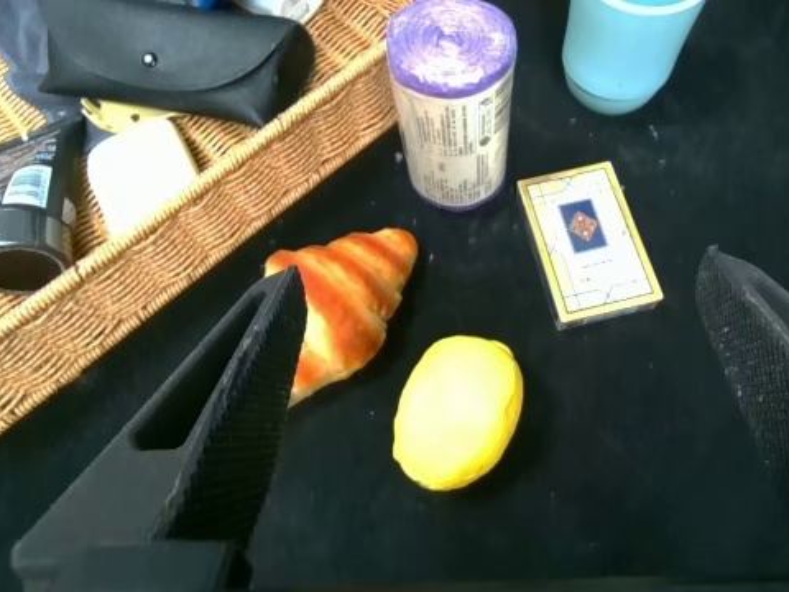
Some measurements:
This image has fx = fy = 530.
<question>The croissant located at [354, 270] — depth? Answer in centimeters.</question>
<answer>It's 29.6 cm away.</answer>
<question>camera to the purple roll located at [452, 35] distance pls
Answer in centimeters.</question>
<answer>That's 25.3 cm.</answer>
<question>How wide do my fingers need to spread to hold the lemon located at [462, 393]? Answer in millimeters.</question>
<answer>Around 56 mm across.</answer>
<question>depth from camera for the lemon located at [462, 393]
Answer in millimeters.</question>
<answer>Estimated at 253 mm.</answer>
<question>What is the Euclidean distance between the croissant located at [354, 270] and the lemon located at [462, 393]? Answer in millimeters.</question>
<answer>Roughly 96 mm in a straight line.</answer>
